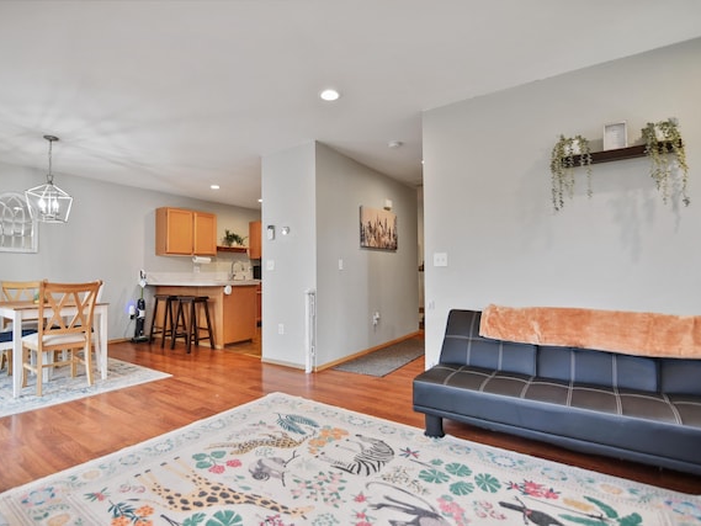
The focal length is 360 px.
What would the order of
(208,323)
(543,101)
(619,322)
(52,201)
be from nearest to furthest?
(619,322)
(543,101)
(52,201)
(208,323)

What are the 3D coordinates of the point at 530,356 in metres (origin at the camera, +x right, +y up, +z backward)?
(1.24, -0.65, -2.56)

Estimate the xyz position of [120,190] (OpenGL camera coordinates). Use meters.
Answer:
(-3.80, 1.20, -5.83)

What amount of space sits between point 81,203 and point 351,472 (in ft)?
18.6

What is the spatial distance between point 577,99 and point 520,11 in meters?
0.99

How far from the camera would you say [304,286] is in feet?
13.8

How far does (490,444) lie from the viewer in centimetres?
234

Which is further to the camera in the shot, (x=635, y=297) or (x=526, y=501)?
(x=635, y=297)

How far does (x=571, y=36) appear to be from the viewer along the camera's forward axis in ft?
7.78

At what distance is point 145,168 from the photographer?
4991mm

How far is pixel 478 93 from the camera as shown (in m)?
3.08

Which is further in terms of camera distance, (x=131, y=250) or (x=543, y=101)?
(x=131, y=250)

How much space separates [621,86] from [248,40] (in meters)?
2.60

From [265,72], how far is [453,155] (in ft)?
5.65

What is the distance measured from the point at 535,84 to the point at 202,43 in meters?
2.49

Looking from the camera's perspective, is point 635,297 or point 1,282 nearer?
point 635,297

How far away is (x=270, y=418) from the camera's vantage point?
2.71m

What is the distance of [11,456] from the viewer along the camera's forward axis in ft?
6.97

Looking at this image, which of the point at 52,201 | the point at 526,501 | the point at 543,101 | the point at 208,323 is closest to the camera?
the point at 526,501

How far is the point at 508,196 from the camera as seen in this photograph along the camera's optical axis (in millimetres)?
3006

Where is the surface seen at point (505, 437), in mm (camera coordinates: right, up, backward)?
(1021, -1155, -2432)

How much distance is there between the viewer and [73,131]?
3639mm

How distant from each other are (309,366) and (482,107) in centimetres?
308
